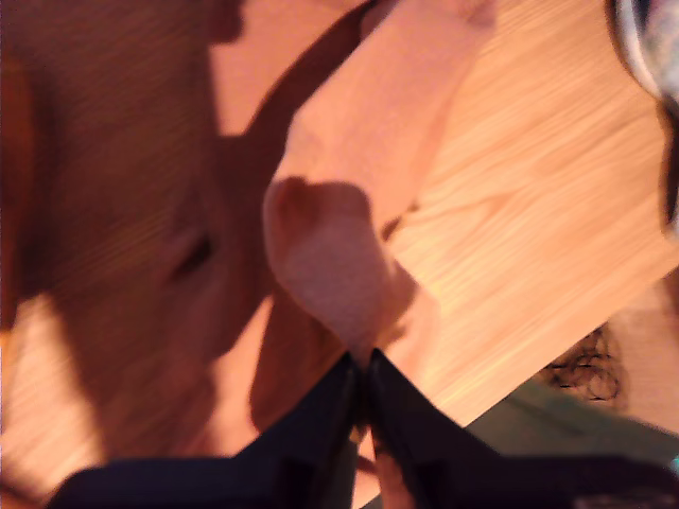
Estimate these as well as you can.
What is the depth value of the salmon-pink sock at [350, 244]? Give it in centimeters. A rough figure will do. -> 15 cm
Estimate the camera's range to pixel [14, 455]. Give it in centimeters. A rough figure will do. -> 20 cm
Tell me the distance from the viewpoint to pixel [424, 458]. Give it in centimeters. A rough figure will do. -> 8 cm
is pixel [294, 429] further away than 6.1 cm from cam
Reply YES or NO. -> YES
